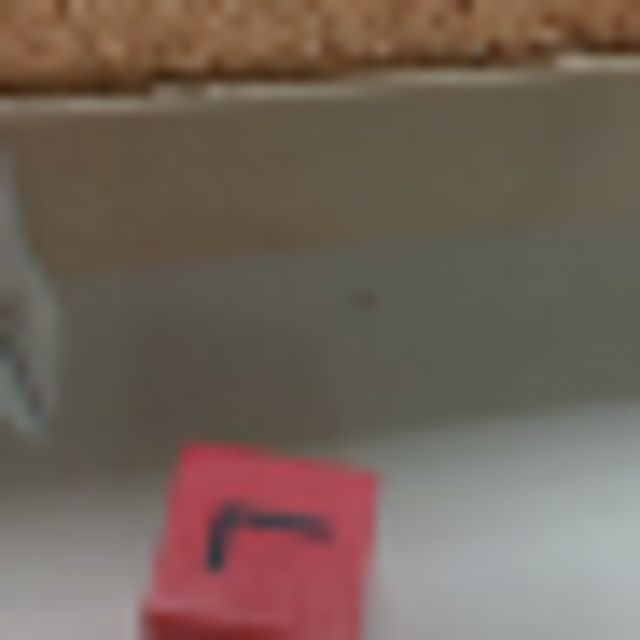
> What's the z-distance of point (x=605, y=201) from the camera? (in centimeters)
about 24.2 centimetres
> In this picture, how far from the camera is point (x=396, y=6)? (in centimeters)
about 21.4 centimetres
> Please report how much more distance separates the camera from point (x=591, y=243) than from point (x=368, y=146). (in centimeters)
about 11.0 centimetres
> Would you say point (x=48, y=160) lies more than 13 centimetres from where the camera is? Reply YES or NO.
YES
> Give me the depth of point (x=410, y=633). (in centimeters)
about 27.4 centimetres
> How far back from the lens is point (x=285, y=619)? (in centimeters)
about 23.8 centimetres
